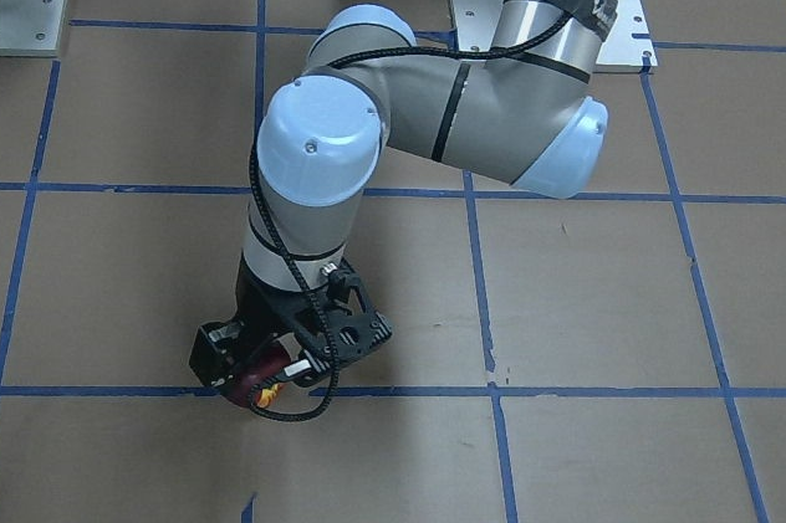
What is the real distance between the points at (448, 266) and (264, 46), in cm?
37.4
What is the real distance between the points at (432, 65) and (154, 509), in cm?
47.0
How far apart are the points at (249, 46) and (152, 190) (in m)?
0.244
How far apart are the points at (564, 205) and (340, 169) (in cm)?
51.5
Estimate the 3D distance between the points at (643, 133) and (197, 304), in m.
0.569
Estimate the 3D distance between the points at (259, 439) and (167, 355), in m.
0.127
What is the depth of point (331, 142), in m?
0.530
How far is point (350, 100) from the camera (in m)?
0.555
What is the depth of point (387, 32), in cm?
63.7
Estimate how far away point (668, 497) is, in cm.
82.2
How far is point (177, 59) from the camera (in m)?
1.056
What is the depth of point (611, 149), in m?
1.027
